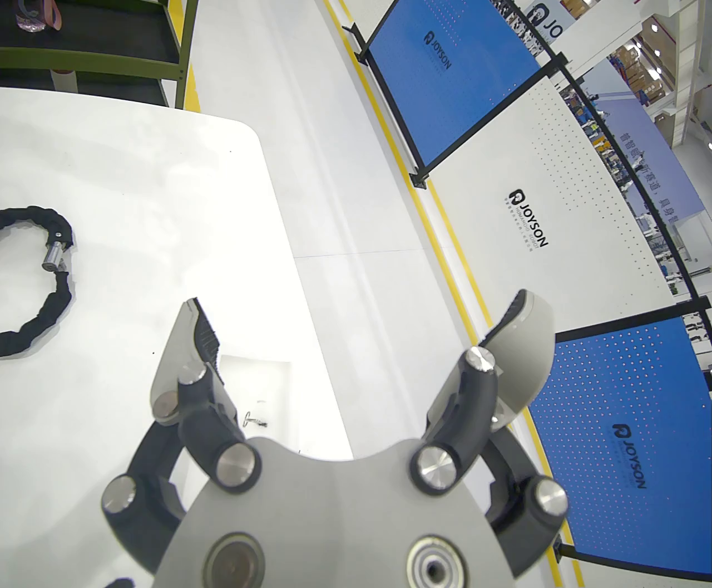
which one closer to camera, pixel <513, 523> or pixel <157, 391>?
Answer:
Of pixel <157, 391> and pixel <513, 523>, the one nearer the lens is pixel <513, 523>.
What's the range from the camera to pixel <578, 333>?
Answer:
Judging by eye, pixel <578, 333> is 156.4 centimeters from the camera.
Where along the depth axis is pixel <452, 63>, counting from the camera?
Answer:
The distance between the lens and pixel <452, 63> is 189.8 centimeters.
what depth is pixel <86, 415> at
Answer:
The range from the camera to pixel <86, 415> is 34.2 centimeters.
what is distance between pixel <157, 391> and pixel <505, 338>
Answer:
In the real scene, pixel <157, 391> and pixel <505, 338> are separated by 11.8 centimeters, point to point.
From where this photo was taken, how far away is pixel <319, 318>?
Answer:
The estimated depth of pixel <319, 318> from the camera is 128.2 centimeters.
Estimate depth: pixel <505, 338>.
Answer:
Looking through the camera, pixel <505, 338> is about 8.8 centimeters away.
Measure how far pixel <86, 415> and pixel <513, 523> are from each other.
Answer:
The distance of pixel <86, 415> from pixel <513, 523> is about 49.9 centimeters.
